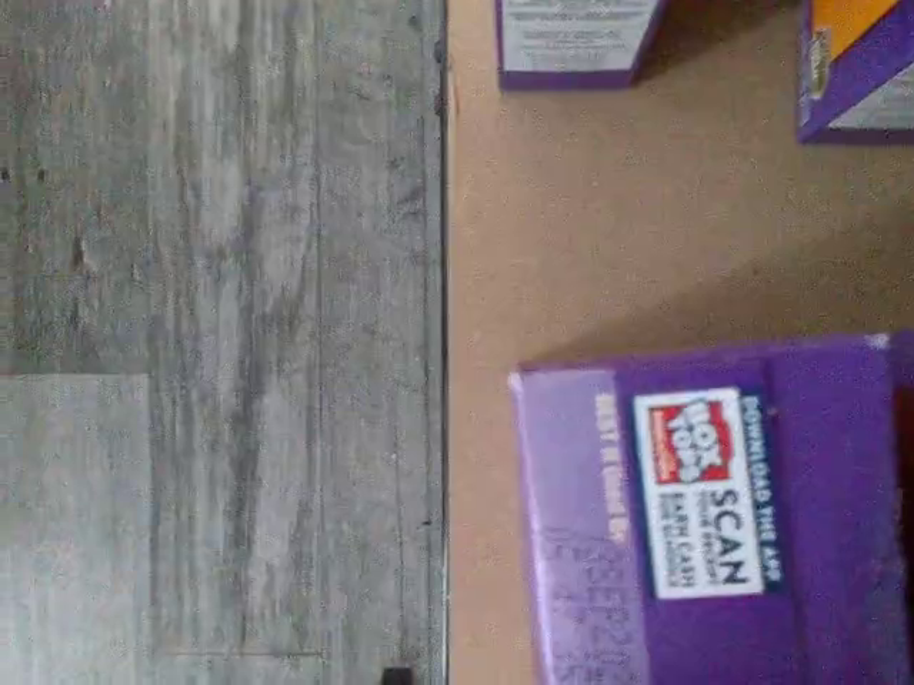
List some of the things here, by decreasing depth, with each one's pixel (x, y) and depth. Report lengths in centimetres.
purple cardboard box: [553, 44]; 26.2 cm
purple cardboard box: [857, 56]; 24.7 cm

